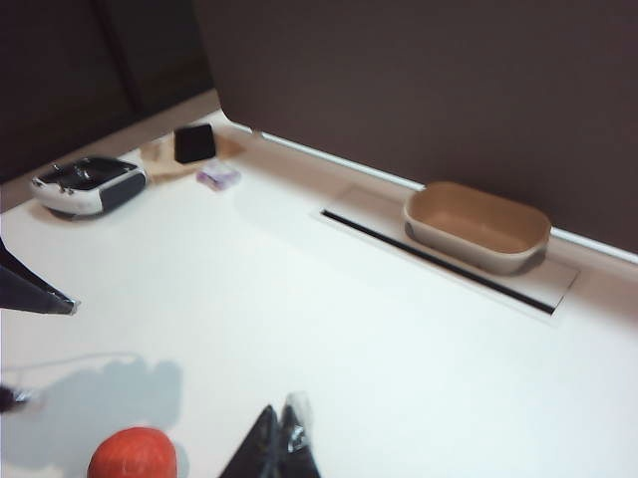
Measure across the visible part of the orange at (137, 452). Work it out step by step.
Physical size: about 6.8 cm
Edge pixels: (94, 452), (175, 452)
Size in the image = 175 - 94 = 81 px
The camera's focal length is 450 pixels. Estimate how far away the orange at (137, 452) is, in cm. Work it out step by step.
Distance = focal length * physical size / size in the image = 450 * 6.8 / 81 = 37.8 cm
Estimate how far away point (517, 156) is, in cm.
58.8
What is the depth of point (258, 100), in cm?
90.7
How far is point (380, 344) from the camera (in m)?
0.527
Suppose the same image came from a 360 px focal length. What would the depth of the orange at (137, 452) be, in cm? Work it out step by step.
Distance = focal length * physical size / size in the image = 360 * 6.8 / 81 = 30.2 cm
